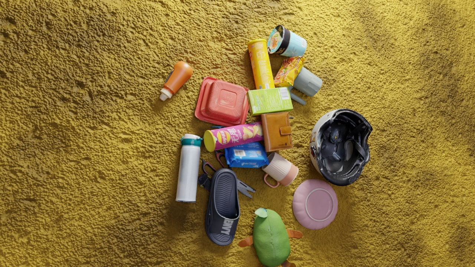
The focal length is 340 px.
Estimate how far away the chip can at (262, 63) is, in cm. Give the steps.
Edges: (256, 39), (265, 89)
True size across the view ~ 18.5 cm
Apparent size = sqrt((265 - 256)**2 + (89 - 39)**2) = 51 px
Depth = focal length * true size / apparent size = 340 * 18.5 / 51 = 123.3 cm
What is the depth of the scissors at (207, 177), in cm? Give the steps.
Edges: (215, 154), (252, 197)
True size across the view ~ 19.8 cm
Apparent size = sqrt((252 - 215)**2 + (197 - 154)**2) = 57 px
Depth = focal length * true size / apparent size = 340 * 19.8 / 57 = 118.1 cm
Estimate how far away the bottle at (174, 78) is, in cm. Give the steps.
Edges: (190, 66), (159, 98)
True size across the view ~ 15.2 cm
Apparent size = sqrt((190 - 159)**2 + (98 - 66)**2) = 45 px
Depth = focal length * true size / apparent size = 340 * 15.2 / 45 = 114.8 cm
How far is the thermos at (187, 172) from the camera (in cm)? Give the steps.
Edges: (192, 134), (185, 201)
True size across the view ~ 22.7 cm
Apparent size = sqrt((192 - 185)**2 + (201 - 134)**2) = 67 px
Depth = focal length * true size / apparent size = 340 * 22.7 / 67 = 115.2 cm
